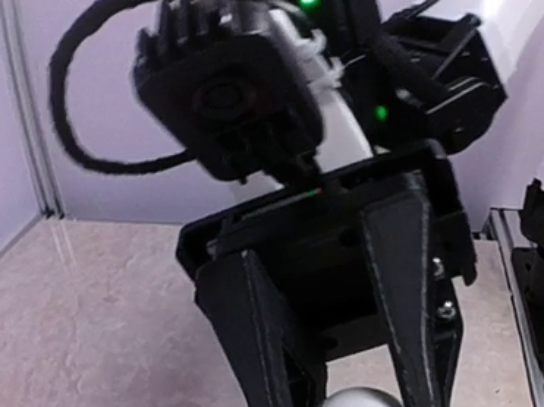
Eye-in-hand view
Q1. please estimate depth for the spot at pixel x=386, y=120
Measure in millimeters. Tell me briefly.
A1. The estimated depth of the spot at pixel x=386, y=120 from the camera is 243 mm.

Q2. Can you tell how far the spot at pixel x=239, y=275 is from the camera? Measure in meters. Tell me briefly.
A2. The spot at pixel x=239, y=275 sits 0.156 m from the camera.

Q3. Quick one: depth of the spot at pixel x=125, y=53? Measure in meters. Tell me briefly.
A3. The spot at pixel x=125, y=53 lies at roughly 0.731 m from the camera.

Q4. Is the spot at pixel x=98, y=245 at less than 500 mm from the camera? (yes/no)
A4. no

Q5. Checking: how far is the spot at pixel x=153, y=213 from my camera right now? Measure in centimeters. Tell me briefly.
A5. The camera is separated from the spot at pixel x=153, y=213 by 85.1 cm.

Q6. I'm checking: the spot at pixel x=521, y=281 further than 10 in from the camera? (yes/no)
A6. yes

